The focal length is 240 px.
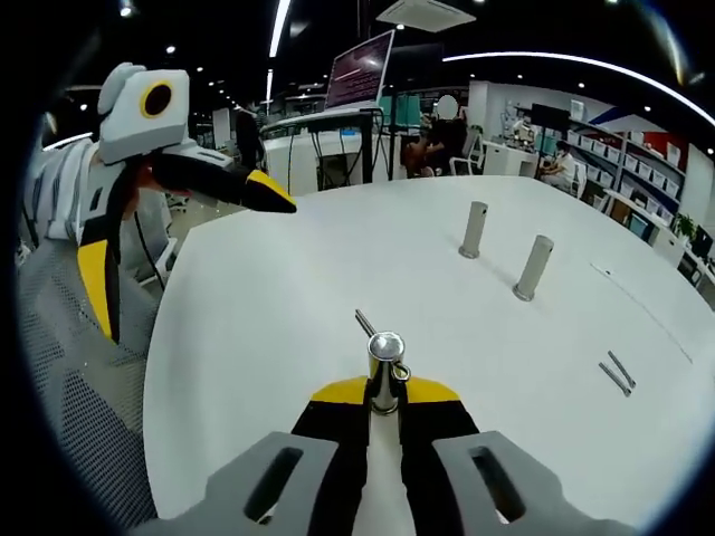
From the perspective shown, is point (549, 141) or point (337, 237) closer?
point (337, 237)

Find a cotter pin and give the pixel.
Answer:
(365, 322)

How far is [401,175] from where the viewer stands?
2.136 meters

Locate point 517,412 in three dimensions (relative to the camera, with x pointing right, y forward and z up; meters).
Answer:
(0.096, 0.115, -0.092)

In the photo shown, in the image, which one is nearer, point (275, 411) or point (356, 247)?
point (275, 411)

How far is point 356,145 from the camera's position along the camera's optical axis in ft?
5.817

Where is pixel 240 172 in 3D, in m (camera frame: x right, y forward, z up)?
(-0.101, 0.150, 0.077)

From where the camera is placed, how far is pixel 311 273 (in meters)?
0.240

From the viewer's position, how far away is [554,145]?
2371 mm

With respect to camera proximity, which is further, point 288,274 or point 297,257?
point 297,257

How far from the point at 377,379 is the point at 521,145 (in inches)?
184.81

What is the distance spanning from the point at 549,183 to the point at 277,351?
4.109 metres

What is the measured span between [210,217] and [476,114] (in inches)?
232.67

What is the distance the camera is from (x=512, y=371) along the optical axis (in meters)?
0.142

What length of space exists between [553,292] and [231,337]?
32.5 cm

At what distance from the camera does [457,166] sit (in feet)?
6.464

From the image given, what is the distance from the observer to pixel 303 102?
4128mm

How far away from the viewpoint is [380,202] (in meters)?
0.407
